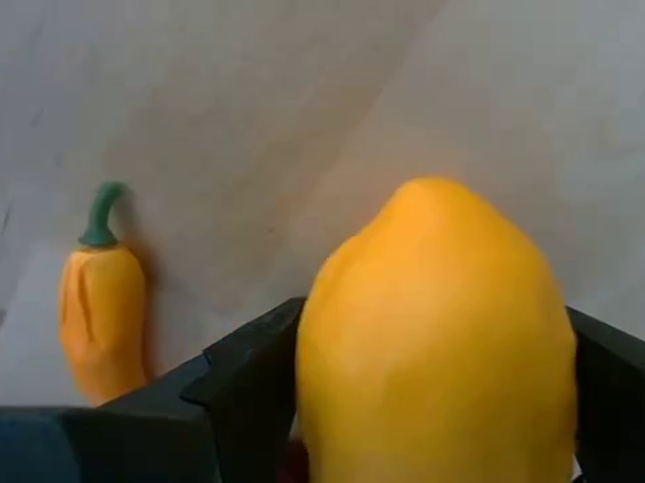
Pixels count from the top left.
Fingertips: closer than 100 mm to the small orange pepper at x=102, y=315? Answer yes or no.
Yes.
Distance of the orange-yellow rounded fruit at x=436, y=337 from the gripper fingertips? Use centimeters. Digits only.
4.3
